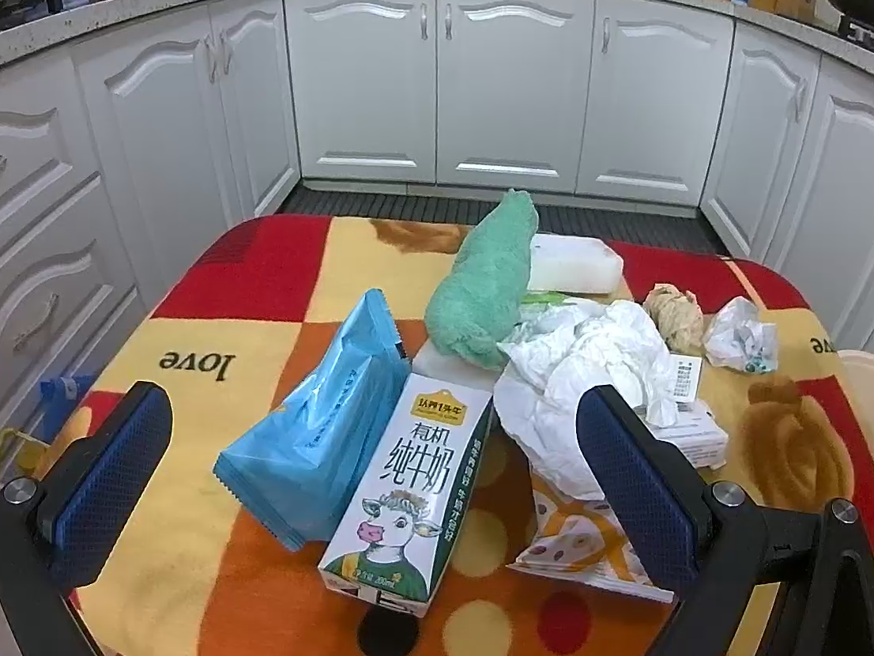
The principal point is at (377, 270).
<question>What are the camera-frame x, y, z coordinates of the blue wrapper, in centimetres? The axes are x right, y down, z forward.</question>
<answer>(-2.5, 7.6, 20.4)</answer>
